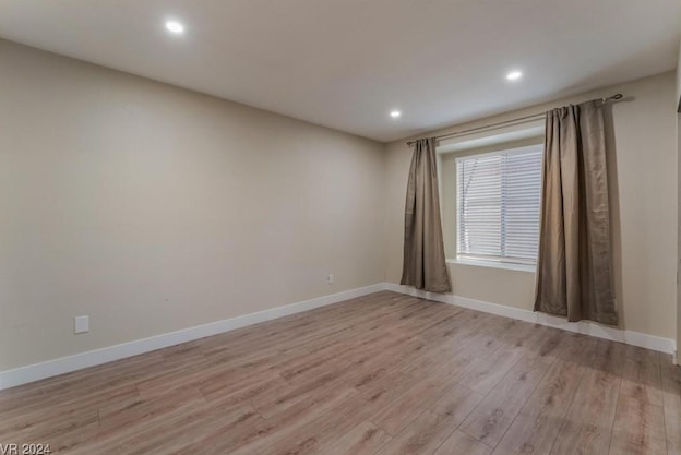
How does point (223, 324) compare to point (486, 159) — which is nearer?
point (223, 324)

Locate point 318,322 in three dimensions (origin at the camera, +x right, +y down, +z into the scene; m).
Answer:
(-0.27, 1.13, 3.41)

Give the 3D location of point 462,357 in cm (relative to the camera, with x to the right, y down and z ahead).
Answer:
(107, 114, 254)

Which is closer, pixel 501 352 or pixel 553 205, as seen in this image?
pixel 501 352

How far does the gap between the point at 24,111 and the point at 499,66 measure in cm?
377

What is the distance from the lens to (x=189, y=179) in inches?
114

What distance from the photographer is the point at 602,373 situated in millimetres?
2260

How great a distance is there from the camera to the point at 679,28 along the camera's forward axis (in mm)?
2042

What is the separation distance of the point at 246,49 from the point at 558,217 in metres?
3.41

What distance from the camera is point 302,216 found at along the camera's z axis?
3.87 m

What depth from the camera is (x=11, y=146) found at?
2.08m

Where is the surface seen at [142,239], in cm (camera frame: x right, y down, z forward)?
(-182, 11, 263)

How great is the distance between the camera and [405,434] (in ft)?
5.29

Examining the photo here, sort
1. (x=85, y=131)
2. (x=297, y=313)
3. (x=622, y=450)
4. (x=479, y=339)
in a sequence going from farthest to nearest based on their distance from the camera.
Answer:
(x=297, y=313), (x=479, y=339), (x=85, y=131), (x=622, y=450)

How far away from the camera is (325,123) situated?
3994 mm

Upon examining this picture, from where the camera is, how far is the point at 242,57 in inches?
92.3

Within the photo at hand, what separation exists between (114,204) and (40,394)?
57.2 inches

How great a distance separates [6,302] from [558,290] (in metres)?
4.87

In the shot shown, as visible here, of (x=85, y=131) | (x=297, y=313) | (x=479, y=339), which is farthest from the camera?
(x=297, y=313)

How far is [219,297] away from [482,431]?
8.52ft

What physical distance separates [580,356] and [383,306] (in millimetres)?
2133

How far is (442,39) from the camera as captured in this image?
2.14 m
